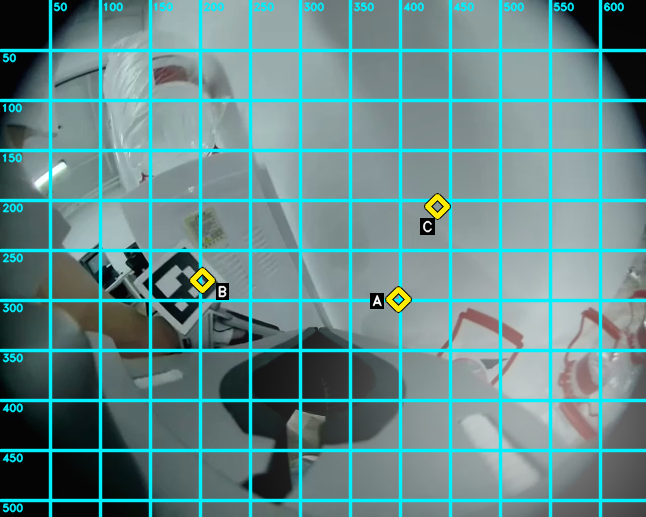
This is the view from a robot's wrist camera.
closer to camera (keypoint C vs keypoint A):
Keypoint C.
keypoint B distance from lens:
11.5 cm.
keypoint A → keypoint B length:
39.5 cm.
